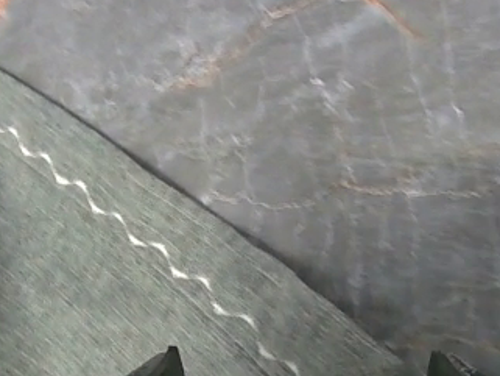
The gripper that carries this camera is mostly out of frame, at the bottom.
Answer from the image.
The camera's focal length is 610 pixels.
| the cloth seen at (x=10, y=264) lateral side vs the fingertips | Left |
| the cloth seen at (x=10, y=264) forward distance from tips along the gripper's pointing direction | 7.7 centimeters |
